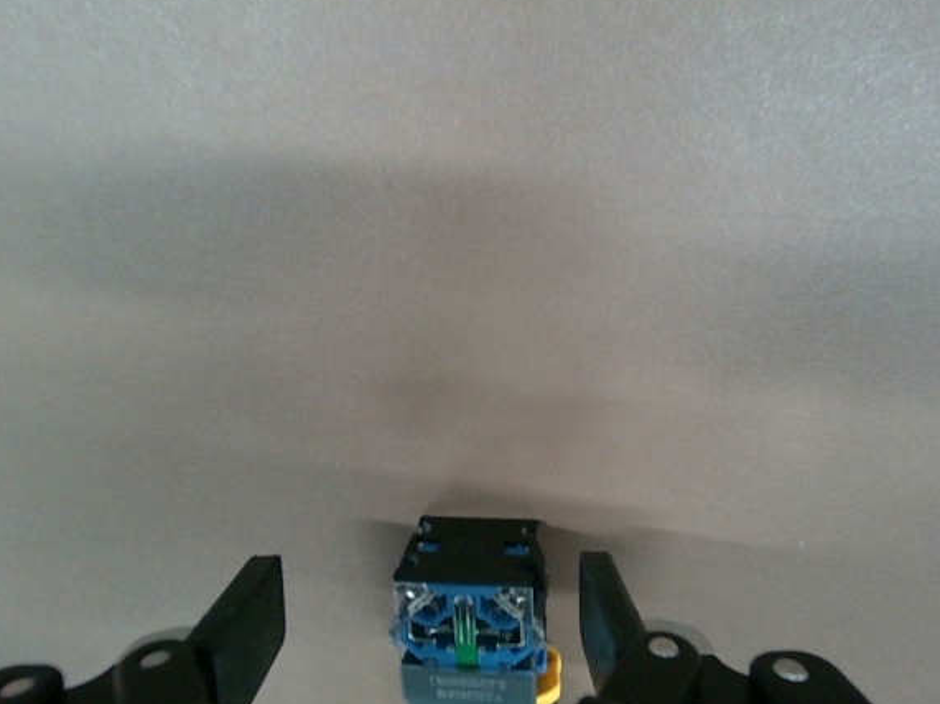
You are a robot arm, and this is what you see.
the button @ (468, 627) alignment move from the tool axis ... 9 millimetres to the right / 3 millimetres down
